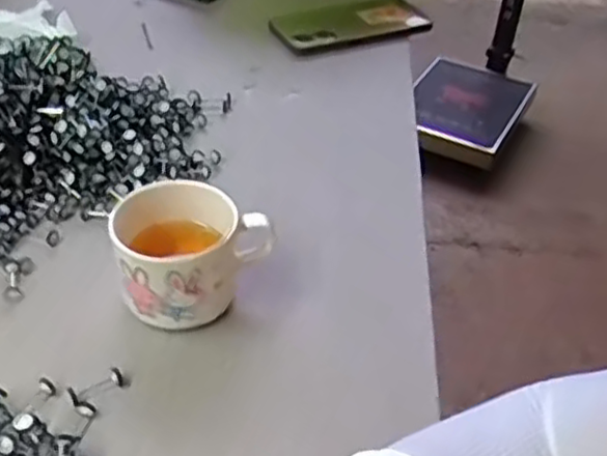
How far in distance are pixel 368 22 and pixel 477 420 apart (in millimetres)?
532

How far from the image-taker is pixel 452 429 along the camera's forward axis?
34.0 centimetres

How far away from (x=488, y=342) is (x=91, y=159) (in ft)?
3.386

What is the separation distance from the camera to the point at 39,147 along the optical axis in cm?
54.6

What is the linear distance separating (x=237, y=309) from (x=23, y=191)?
185 millimetres

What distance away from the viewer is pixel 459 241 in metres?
1.579

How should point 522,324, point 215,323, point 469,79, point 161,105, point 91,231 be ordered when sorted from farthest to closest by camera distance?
1. point 469,79
2. point 522,324
3. point 161,105
4. point 91,231
5. point 215,323

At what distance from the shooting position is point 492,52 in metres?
1.914

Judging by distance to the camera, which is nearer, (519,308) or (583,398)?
(583,398)

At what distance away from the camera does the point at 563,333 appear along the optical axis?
1496 millimetres

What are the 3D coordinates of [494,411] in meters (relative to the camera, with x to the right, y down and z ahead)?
(0.089, 0.086, 0.349)

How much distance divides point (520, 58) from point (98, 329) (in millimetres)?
1825

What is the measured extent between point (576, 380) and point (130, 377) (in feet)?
0.782

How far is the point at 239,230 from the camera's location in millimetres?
439

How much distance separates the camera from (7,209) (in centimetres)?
51.2

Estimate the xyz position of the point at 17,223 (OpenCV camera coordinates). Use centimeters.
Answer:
(-19.7, -0.3, 50.6)

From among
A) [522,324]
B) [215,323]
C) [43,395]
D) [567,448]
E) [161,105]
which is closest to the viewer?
[567,448]

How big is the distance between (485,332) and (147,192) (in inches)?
43.26

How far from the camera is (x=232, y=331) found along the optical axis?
0.463m

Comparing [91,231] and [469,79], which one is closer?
[91,231]

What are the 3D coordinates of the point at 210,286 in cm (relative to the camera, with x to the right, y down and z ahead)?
(-5.4, 3.4, 43.0)

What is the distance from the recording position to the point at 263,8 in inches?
32.52

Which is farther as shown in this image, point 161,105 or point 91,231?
point 161,105
